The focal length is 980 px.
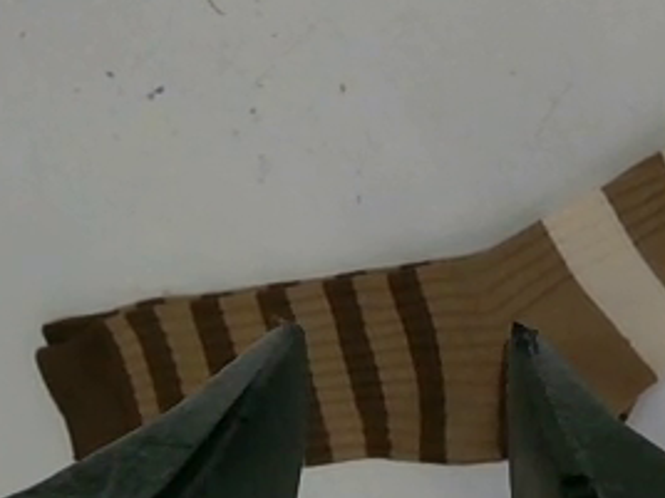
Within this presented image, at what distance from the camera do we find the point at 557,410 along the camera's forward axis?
107 millimetres

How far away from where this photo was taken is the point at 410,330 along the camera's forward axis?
35.1cm

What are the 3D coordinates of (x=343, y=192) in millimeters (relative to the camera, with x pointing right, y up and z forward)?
(5, 20, 342)

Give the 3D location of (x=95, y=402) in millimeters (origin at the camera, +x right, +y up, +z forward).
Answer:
(-87, -57, 377)

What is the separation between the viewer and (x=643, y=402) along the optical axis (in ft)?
1.176

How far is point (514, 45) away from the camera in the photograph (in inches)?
12.34

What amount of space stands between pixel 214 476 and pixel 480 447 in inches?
10.95

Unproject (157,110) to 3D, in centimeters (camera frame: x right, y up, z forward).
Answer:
(-5.8, 4.7, 33.9)

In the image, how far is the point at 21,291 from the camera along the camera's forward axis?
375 mm

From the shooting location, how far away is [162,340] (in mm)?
367

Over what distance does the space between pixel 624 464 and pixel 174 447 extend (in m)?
0.044

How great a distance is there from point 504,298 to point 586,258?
32 mm

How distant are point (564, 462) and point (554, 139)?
24.5cm

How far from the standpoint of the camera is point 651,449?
9.5cm

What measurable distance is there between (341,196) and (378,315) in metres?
0.045

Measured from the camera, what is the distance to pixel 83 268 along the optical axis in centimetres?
36.8

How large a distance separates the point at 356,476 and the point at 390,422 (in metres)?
0.035

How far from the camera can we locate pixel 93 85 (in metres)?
0.339
